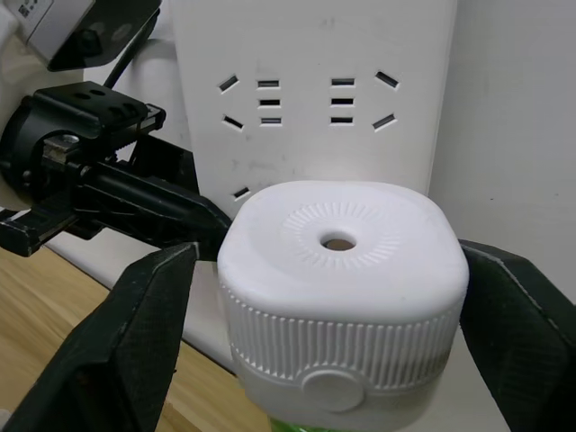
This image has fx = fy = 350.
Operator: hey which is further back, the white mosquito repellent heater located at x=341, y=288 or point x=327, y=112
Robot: The more distant is point x=327, y=112.
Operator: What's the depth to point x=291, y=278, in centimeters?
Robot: That's 7 cm.
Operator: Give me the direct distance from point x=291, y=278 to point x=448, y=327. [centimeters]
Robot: It comes to 3 cm.
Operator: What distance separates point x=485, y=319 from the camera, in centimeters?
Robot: About 8 cm.
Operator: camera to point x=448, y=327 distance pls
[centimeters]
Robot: I'd say 7 cm.
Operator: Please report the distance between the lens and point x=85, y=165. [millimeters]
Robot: Roughly 127 mm.
